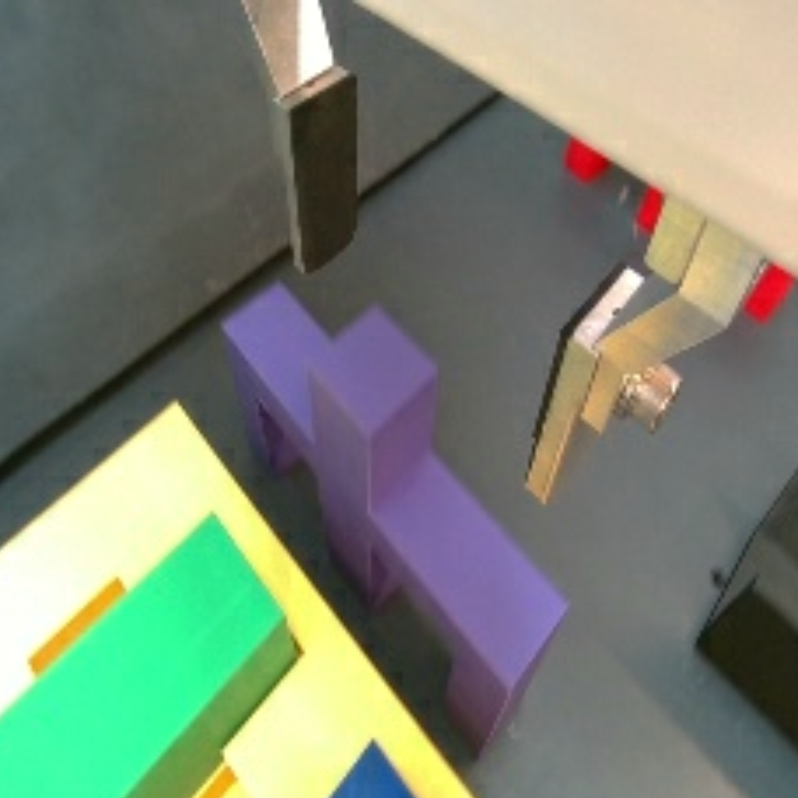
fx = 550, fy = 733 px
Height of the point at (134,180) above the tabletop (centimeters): 5.6
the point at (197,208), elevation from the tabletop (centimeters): 3.8
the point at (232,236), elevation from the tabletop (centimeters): 2.4
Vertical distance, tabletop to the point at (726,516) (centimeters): 0.0
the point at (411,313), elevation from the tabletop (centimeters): 0.0
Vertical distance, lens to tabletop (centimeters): 23.1
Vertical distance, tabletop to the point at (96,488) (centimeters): 5.4
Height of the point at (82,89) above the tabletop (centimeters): 8.5
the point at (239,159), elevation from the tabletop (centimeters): 4.4
